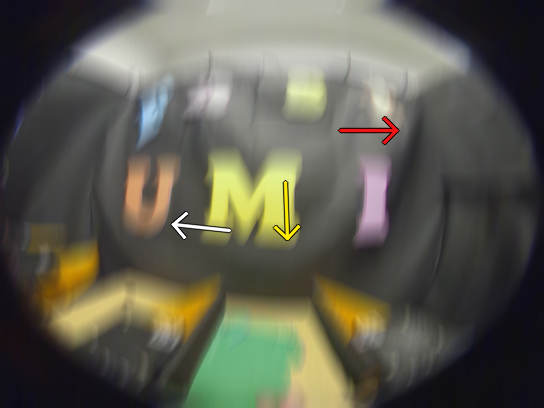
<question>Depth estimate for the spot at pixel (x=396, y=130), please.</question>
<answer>approx. 23.8 in</answer>
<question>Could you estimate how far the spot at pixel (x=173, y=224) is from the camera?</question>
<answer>approx. 24.1 in</answer>
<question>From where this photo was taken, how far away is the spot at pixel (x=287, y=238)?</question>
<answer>approx. 23.5 in</answer>
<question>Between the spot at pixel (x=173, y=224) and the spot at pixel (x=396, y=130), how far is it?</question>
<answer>approx. 41.3 in</answer>
